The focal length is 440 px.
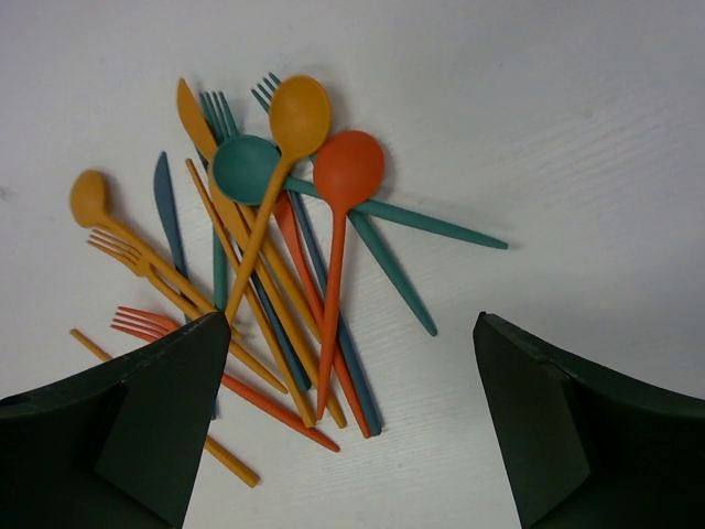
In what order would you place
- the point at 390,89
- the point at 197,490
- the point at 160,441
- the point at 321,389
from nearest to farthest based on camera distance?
1. the point at 160,441
2. the point at 390,89
3. the point at 321,389
4. the point at 197,490

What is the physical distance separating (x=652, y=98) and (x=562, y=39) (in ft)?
0.17

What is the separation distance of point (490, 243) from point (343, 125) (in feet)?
0.35

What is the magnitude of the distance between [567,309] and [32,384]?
40.9cm

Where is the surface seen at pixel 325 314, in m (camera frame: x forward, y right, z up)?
(0.258, -0.014, -0.031)

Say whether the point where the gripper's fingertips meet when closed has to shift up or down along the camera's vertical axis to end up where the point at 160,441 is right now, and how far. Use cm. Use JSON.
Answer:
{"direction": "down", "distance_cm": 2.0}

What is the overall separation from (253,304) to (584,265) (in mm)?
190

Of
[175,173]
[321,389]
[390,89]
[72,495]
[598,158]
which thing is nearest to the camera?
[72,495]

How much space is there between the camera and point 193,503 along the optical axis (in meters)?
0.32

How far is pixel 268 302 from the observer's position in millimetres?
275

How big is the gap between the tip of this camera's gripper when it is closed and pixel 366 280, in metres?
0.11

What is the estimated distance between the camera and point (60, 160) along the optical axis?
1.057ft

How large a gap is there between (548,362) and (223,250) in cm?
22.7

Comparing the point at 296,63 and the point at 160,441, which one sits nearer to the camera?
the point at 160,441

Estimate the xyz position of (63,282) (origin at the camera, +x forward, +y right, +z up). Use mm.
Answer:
(335, -222, -16)

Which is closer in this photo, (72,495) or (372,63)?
(72,495)

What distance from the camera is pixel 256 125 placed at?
269mm

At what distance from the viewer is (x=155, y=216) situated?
0.986 feet

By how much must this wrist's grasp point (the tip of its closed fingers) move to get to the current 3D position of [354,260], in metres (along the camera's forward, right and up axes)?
(0.111, 0.003, 0.022)

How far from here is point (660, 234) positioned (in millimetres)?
210

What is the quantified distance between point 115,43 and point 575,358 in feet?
1.10

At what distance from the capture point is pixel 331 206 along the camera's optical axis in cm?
24.3

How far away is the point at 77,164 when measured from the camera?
0.32 metres

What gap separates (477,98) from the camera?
9.00 inches

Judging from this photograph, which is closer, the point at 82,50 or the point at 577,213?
the point at 577,213

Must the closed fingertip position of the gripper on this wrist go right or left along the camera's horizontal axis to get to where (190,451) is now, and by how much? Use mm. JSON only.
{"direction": "left", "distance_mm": 42}

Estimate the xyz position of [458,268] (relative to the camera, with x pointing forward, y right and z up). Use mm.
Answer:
(242, 61, -3)
